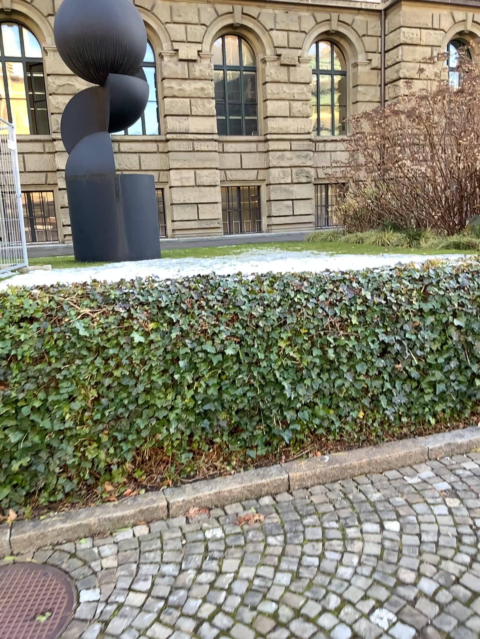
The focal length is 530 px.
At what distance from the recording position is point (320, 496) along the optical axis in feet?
10.0

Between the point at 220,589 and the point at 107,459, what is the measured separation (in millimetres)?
1047

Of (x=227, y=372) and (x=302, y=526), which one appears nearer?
(x=302, y=526)

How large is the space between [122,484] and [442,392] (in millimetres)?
2257

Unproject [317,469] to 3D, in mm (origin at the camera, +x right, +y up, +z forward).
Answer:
(487, -974, 3287)

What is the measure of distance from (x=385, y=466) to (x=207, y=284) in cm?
162

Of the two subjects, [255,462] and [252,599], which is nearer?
[252,599]

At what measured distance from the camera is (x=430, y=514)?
2.83m

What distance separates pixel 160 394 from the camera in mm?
3111

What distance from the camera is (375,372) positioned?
3609 mm

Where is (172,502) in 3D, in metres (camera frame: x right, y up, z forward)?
(-0.38, -1.08, 3.01)

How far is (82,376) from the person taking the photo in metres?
2.96

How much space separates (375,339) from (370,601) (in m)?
1.77

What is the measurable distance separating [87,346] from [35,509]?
3.07 ft

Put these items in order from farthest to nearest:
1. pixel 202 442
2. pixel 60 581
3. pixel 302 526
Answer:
pixel 202 442 > pixel 302 526 > pixel 60 581

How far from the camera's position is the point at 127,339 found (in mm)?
3043

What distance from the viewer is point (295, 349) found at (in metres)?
3.40

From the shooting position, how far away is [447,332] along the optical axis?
3781 millimetres

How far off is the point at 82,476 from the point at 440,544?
1.93m

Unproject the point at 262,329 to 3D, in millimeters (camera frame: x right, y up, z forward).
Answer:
(149, -107, 3342)

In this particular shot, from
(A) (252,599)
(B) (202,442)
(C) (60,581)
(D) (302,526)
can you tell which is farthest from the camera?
(B) (202,442)

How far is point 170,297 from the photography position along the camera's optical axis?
10.7 ft
